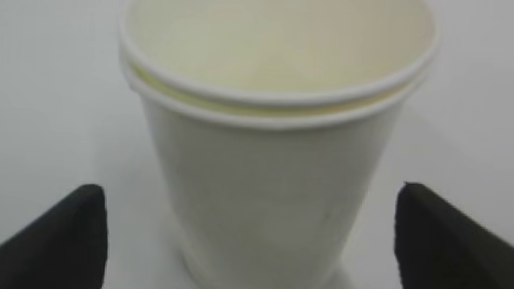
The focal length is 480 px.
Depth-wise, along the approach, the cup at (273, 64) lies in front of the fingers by 0.04 metres.
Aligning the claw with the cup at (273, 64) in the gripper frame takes 0.01 metres right and 0.03 metres up.
